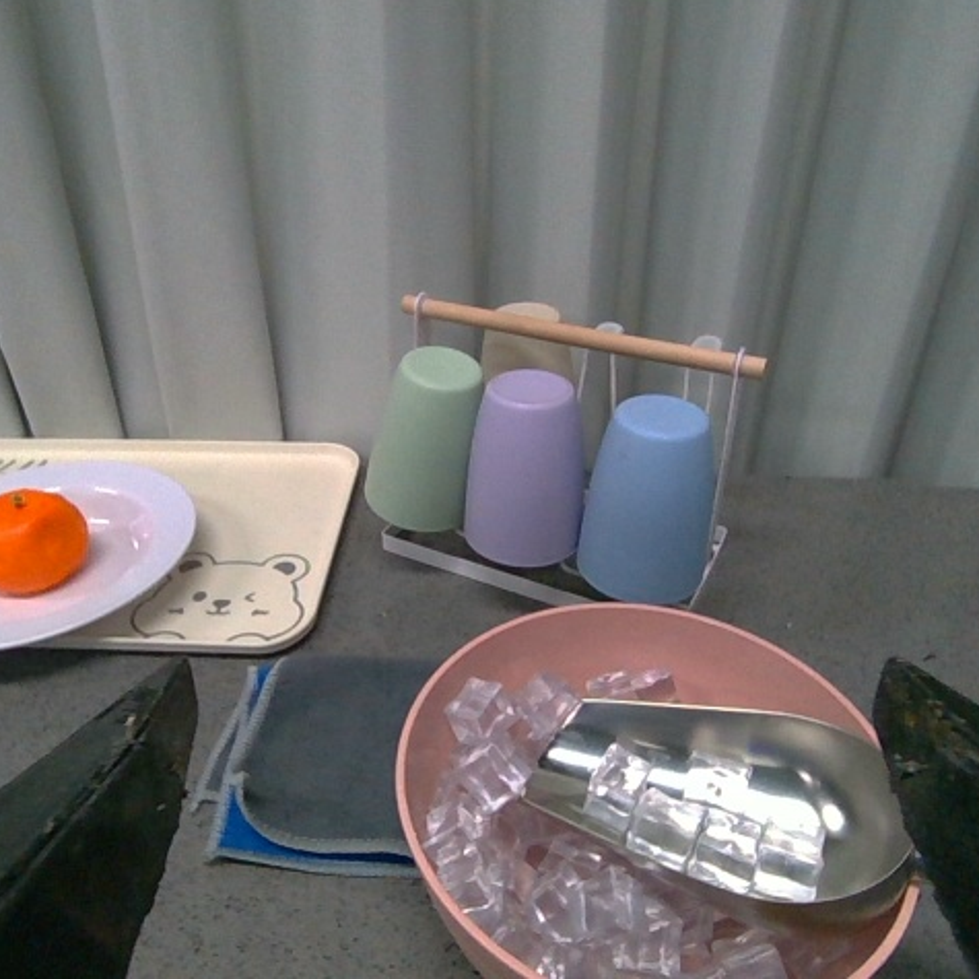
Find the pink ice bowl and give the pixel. <470, 701>
